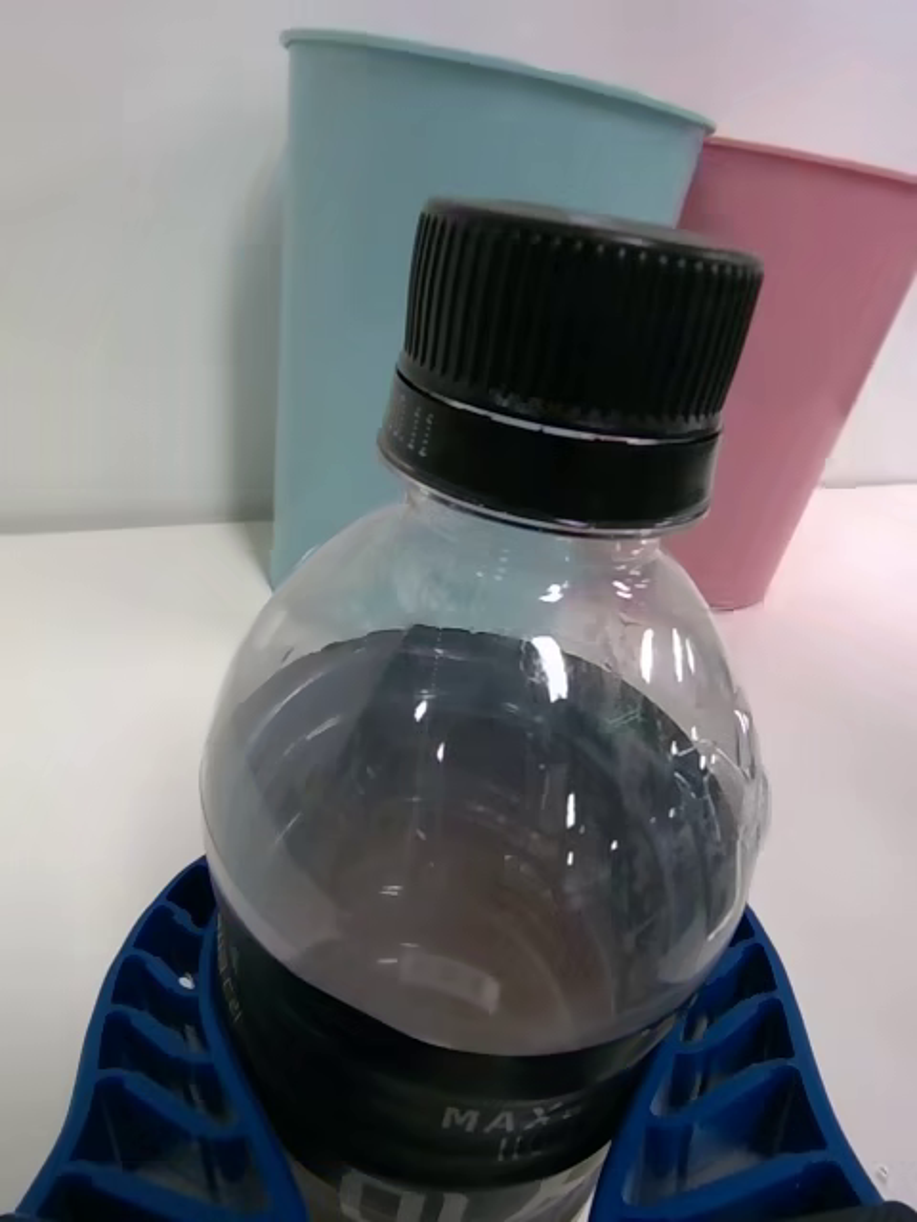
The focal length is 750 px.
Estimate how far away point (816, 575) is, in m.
0.496
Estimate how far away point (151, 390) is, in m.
0.372
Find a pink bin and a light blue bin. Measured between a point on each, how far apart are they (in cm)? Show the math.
Pink bin: at (835, 256), depth ≈ 32.4 cm
Light blue bin: at (363, 138), depth ≈ 23.8 cm
Gap across the image ≈ 19.5 cm
Depth gap = 32.4 - 23.8 = 8.6 cm
Distance = sqrt(gap across the image^2 + depth gap^2) = sqrt(19.5^2 + 8.6^2) = 21.3 cm
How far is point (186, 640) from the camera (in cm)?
32.5
